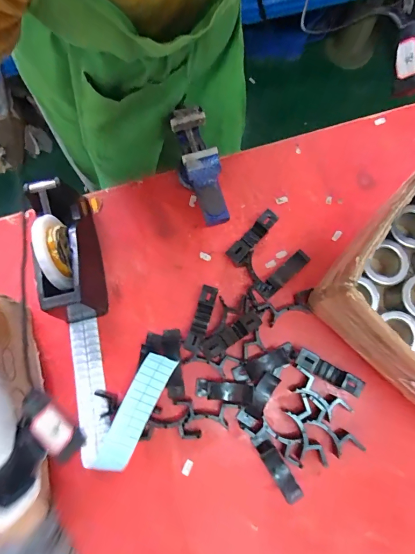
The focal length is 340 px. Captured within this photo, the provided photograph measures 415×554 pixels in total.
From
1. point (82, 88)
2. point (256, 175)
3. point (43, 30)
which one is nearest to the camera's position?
point (43, 30)

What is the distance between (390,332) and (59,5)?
0.413 m

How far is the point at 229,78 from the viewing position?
604 mm

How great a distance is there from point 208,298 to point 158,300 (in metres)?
0.090

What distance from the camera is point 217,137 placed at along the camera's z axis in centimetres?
66.4

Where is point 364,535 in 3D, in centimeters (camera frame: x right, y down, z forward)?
(22.4, 36.8, 48.3)

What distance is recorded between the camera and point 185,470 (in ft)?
1.625

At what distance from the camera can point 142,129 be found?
0.539 meters

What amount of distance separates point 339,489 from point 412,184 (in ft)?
1.434

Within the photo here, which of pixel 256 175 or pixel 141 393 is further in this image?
pixel 256 175

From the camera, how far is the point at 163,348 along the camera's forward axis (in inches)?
20.42

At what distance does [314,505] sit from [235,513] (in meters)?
0.117

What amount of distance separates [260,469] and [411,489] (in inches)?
8.46

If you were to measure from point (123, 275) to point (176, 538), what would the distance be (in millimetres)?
391

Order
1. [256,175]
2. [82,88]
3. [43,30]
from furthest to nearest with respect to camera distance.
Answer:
[256,175], [82,88], [43,30]

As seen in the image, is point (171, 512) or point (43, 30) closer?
point (43, 30)

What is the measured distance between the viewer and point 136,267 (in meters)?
0.562

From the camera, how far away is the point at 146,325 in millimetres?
538

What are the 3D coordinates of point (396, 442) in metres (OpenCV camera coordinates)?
(0.277, 0.243, 0.495)

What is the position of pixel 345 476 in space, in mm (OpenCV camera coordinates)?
(203, 293, 496)

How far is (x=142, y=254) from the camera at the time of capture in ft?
1.865

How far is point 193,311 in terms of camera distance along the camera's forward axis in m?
0.538
